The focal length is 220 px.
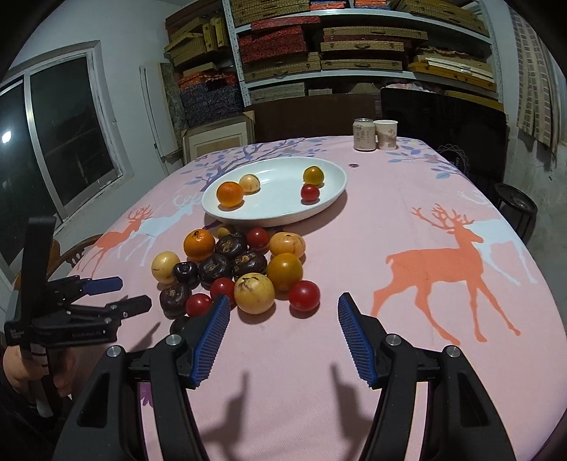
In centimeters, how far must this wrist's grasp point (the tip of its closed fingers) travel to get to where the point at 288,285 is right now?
8.3

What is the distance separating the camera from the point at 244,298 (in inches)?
7.38

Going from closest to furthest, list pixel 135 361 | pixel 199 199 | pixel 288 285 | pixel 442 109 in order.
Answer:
pixel 135 361 → pixel 288 285 → pixel 199 199 → pixel 442 109

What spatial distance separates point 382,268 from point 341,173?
20.7 centimetres

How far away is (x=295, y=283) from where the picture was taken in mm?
210

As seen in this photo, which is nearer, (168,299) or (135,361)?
(135,361)

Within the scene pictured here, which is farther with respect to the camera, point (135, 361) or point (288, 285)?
point (288, 285)

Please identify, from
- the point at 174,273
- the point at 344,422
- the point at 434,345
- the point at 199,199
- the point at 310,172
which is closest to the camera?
the point at 344,422

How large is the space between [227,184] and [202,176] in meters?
0.280

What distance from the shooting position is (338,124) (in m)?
1.251

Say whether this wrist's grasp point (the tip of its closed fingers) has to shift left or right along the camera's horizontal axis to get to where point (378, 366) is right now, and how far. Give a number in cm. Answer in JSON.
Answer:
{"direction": "right", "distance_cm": 3.3}

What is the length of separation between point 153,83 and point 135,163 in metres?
0.670

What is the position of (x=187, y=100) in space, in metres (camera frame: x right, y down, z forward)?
(-0.832, -1.202, 1.442)

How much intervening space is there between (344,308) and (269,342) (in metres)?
0.102

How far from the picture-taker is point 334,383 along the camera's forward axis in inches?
5.55

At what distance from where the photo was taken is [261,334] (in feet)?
0.620

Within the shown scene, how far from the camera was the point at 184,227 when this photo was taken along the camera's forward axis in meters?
0.372

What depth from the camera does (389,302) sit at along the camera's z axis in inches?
7.46

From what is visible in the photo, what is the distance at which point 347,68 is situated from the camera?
3.337ft

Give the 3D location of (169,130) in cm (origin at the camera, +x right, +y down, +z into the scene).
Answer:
(-94.4, -91.0, 143.9)

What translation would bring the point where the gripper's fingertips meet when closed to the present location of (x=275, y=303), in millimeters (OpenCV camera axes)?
(-11, 26, 86)

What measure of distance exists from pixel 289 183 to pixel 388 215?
20.7cm

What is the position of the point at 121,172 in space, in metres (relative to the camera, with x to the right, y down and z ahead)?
(-1.178, -0.497, 1.181)

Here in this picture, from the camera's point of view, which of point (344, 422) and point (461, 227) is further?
point (461, 227)

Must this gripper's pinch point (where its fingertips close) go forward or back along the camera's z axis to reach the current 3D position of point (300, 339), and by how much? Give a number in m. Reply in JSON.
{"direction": "forward", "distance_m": 0.050}

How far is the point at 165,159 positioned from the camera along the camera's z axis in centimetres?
147.8

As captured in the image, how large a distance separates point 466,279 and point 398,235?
0.363ft
